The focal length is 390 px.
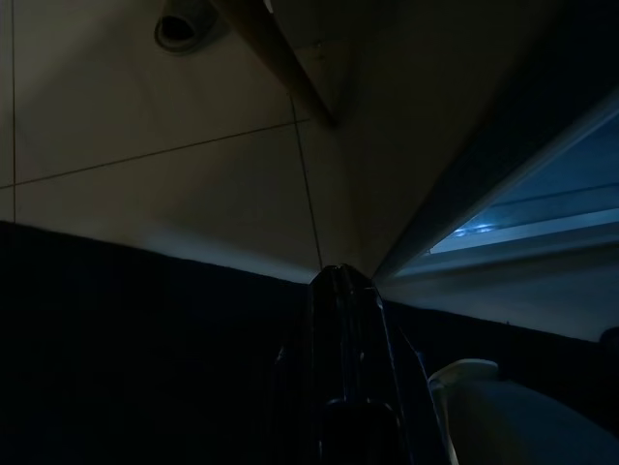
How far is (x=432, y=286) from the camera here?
0.58m

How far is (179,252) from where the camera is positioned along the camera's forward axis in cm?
66.0

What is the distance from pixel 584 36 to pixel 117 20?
0.98 m

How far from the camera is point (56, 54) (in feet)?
2.71

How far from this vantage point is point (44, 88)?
2.674 ft

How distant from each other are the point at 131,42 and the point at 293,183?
497mm

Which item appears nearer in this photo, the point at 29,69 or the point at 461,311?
the point at 461,311

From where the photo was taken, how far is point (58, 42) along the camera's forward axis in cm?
82.8

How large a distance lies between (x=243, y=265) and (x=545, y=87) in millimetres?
581

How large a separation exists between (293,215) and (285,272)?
0.316 feet

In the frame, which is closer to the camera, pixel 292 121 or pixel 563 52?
pixel 563 52

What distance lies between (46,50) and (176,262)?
59.2 cm

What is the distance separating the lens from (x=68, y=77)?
32.06 inches

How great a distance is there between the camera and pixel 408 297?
58.3 centimetres

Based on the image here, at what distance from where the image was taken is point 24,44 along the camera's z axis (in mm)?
834

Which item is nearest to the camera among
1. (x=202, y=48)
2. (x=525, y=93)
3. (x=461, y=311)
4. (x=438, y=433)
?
(x=438, y=433)

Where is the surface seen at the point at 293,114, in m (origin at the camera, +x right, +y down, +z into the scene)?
(-0.033, -0.216, 0.693)

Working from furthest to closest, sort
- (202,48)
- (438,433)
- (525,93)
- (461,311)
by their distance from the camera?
(202,48), (461,311), (525,93), (438,433)

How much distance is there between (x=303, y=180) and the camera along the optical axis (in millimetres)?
662

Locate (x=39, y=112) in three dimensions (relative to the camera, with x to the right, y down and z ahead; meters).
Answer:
(-0.578, -0.260, 0.806)

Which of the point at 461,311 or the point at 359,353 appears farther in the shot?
the point at 461,311

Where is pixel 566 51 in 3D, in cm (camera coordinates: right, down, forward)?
(5.3, -3.8, 7.9)

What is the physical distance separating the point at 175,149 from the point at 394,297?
0.48 metres
